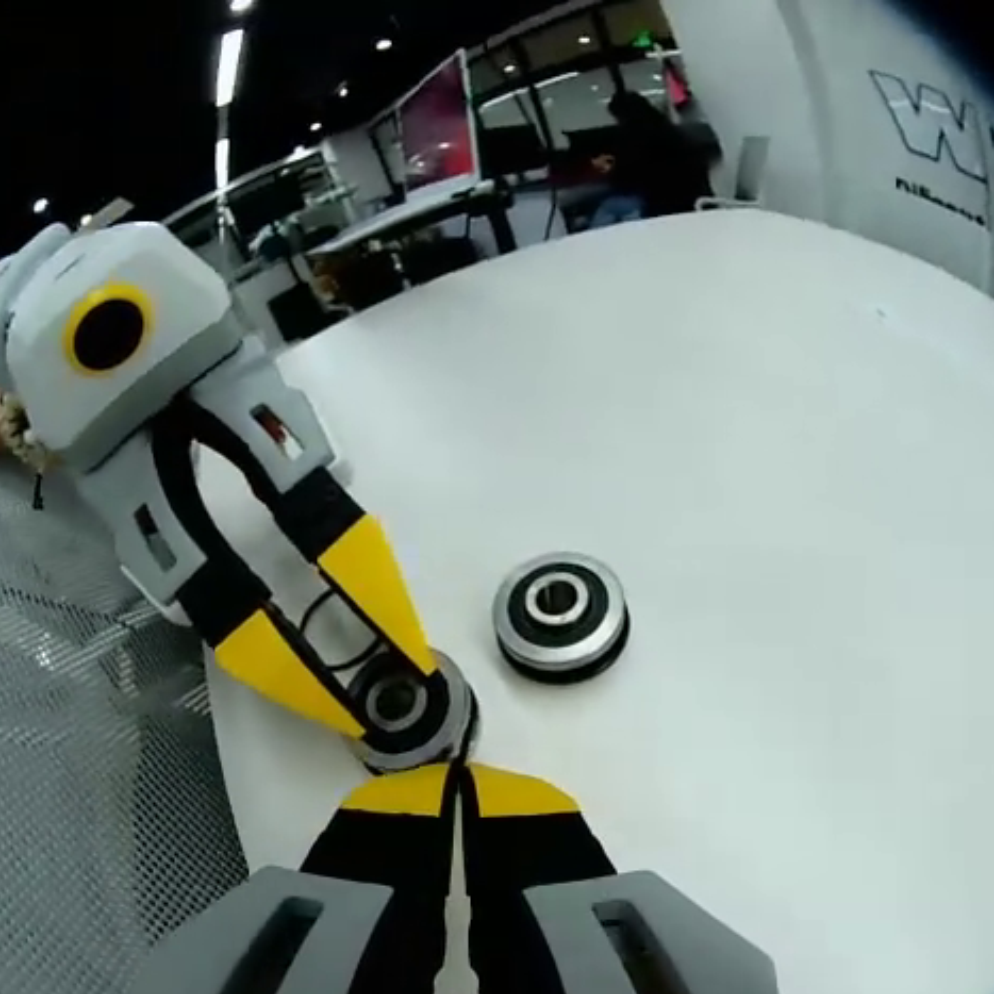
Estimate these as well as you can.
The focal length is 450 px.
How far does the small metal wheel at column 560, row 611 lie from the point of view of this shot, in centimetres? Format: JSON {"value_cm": 13.6}
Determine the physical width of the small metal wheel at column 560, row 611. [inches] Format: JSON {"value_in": 1.6}
